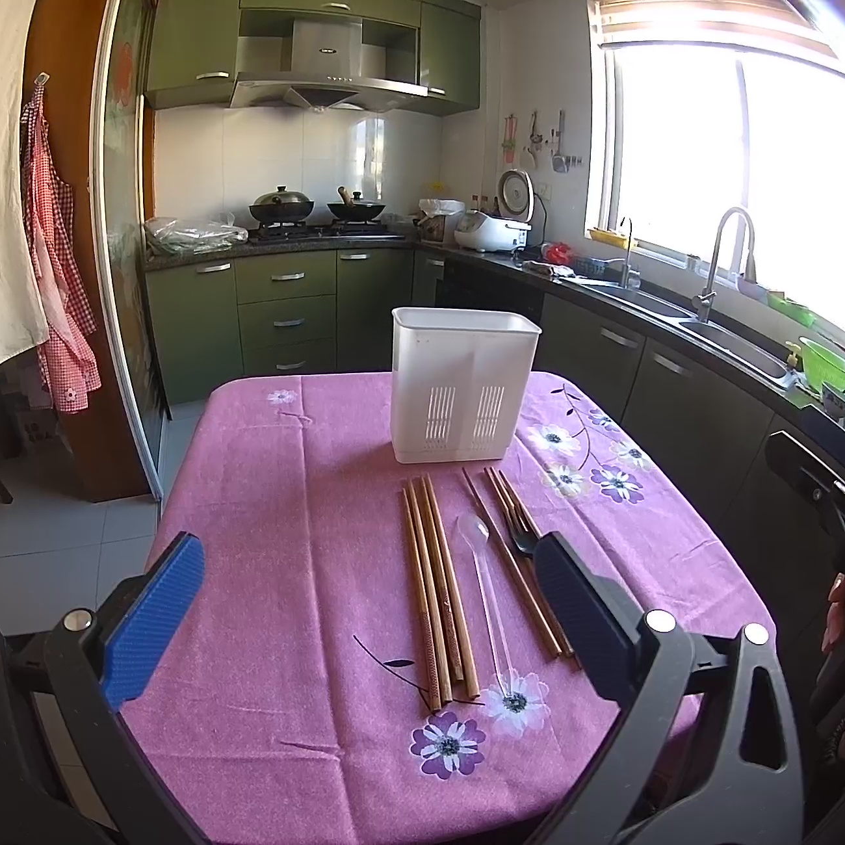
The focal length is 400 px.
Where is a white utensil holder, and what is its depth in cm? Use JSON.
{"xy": [460, 364], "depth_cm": 36.9}
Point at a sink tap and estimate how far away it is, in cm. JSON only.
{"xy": [698, 300], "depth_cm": 89.8}
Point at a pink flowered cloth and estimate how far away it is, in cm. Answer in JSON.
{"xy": [283, 717], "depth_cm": 20.1}
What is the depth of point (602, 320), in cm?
94.5
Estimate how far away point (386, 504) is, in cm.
38.0
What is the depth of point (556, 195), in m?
1.515
